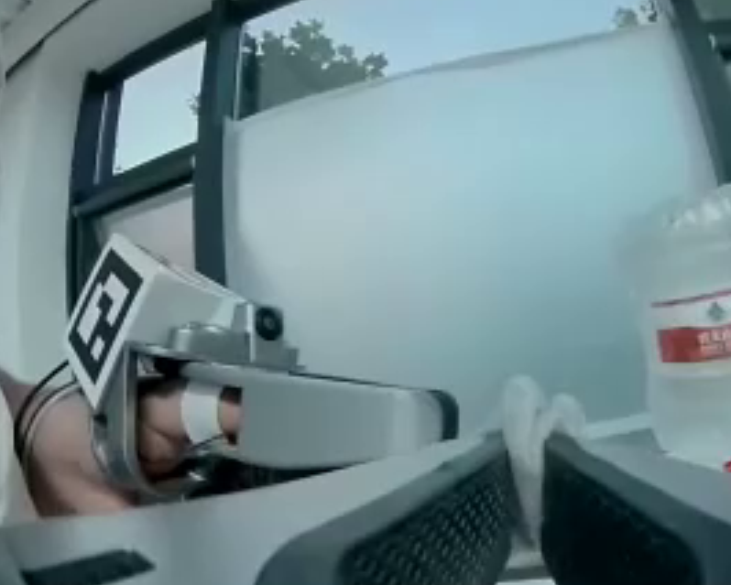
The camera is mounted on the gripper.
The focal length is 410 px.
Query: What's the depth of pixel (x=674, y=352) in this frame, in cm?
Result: Roughly 50.9 centimetres.
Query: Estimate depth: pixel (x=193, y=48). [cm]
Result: The camera is 177.6 centimetres from pixel (x=193, y=48).
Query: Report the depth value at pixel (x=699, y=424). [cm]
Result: Its depth is about 48.5 centimetres.
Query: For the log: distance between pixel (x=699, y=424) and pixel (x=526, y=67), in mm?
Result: Around 1122 millimetres.
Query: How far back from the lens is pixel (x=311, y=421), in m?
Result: Roughly 0.157 metres.
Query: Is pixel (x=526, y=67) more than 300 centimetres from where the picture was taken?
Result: No.
